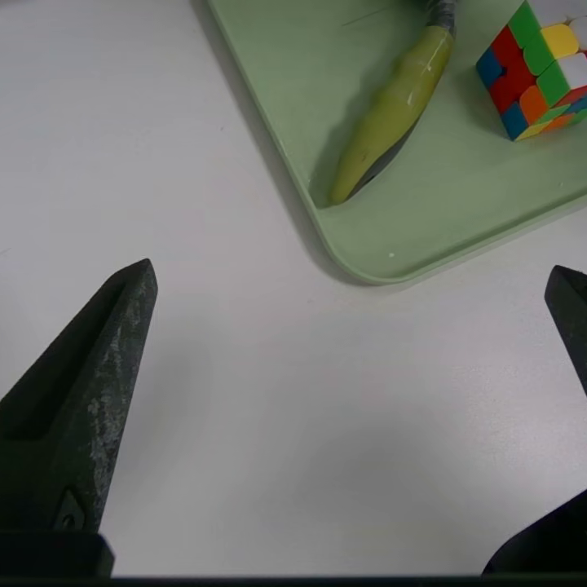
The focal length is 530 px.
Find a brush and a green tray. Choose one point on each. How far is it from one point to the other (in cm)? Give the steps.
Brush: pixel (395, 107), depth ≈ 27.4 cm
Green tray: pixel (440, 220), depth ≈ 29.7 cm
Difference across the image ≈ 6.3 cm
Depth difference = 29.7 − 27.4 = 2.3 cm
Distance = √(difference across the image² + depth difference²) = √(6.3² + 2.3²) = 6.7 cm
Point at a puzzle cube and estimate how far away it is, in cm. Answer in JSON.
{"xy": [558, 60], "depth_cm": 26.4}
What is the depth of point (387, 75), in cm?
30.9
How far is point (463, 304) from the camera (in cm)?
29.2
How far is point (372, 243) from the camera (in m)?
0.286
